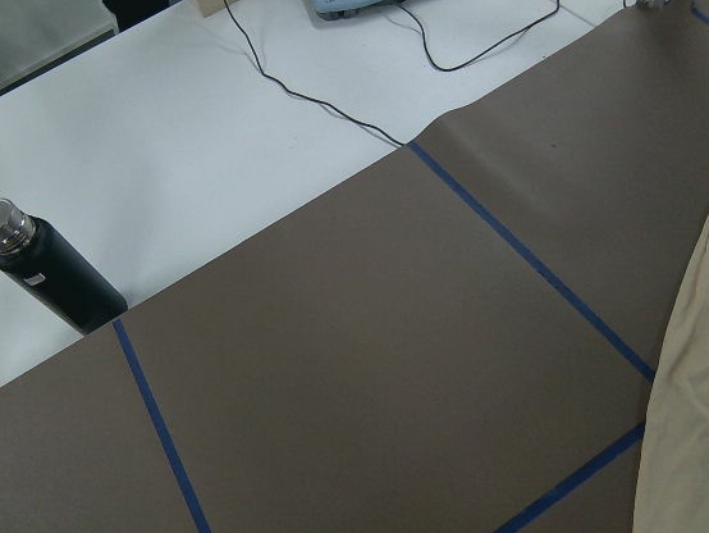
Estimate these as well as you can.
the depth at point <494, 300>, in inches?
Approx. 23.3 in
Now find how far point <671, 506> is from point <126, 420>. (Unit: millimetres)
Approx. 491 mm
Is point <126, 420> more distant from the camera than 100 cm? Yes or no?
No
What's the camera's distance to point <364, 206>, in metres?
Approx. 0.682 m
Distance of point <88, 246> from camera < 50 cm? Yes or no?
No
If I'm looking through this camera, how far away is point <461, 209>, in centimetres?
Approx. 65.8 cm
